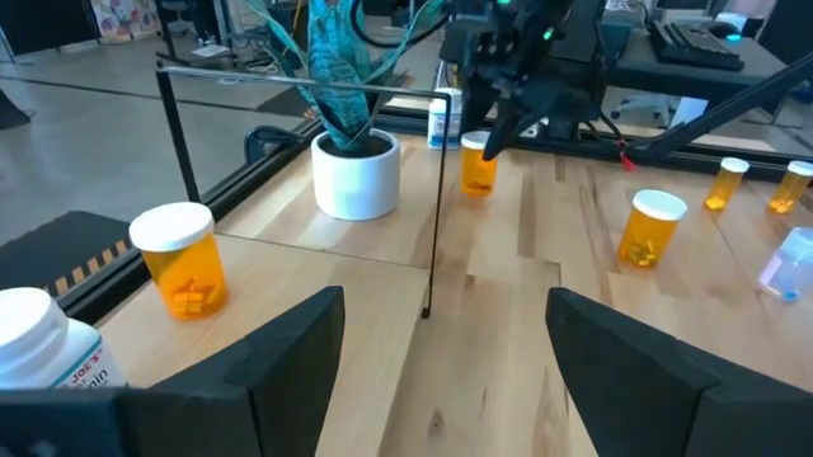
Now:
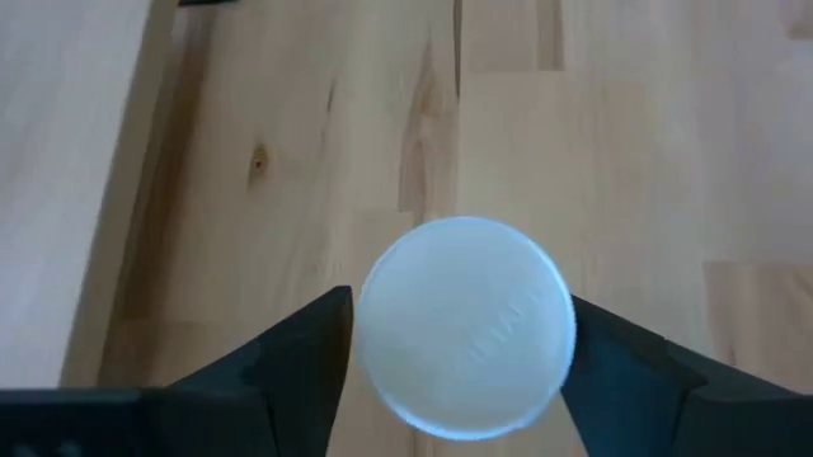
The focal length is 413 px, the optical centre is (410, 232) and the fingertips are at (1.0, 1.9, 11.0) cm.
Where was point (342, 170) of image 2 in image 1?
[494, 443]
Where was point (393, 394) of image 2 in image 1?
out of view
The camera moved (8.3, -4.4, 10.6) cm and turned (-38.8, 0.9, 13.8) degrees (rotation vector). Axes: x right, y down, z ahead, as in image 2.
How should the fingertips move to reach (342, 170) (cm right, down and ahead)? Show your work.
Same point in image 1: (494, 443)
Lens distortion: small
Corrected for the turn = (494, 443) rotated by (38.8, -0.9, -13.8) degrees = (492, 125)
Parallax in x = 492 - 342 = 150 px
Pixels from centre = 492 - 410 = 82 px
Depth = (focal length * move right - pixels from centre * move ahead) / parallax = (413 * 8.3 - 82 * 10.6) / 150 = (3427.9 - 869.2) / 150 = 2558.7 / 150 = 17.1 cm
Right of the camera = (x - centre x) * depth / focal length = (342 - 410) * 17.1 / 413 = -2.8 cm
Down from the camera = (y - centre y) * depth / focal length = (170 - 232) * 17.1 / 413 = -2.6 cm
Offset = (right, down, depth) - fingertips = (-2.8, -2.6, 17.1) - (1.0, 1.9, 11.0) = (-3.8, -4.5, 6.1) cm
Would closing now pinch that exact spot? no
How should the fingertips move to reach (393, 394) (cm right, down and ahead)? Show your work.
Same point in image 1: out of view, so can't triangulate
Depth by eye ~ 9.5 cm
Right of the camera = (x - centre x) * depth / focal length = (393 - 410) * 9.5 / 413 = -0.4 cm
Down from the camera = (y - centre y) * depth / focal length = (394 - 232) * 9.5 / 413 = 3.7 cm
Offset = (right, down, depth) - fingertips = (-0.4, 3.7, 9.5) - (1.0, 1.9, 11.0) = (-1.4, 1.8, -1.5) cm
Would closing now pinch that exact spot? maybe
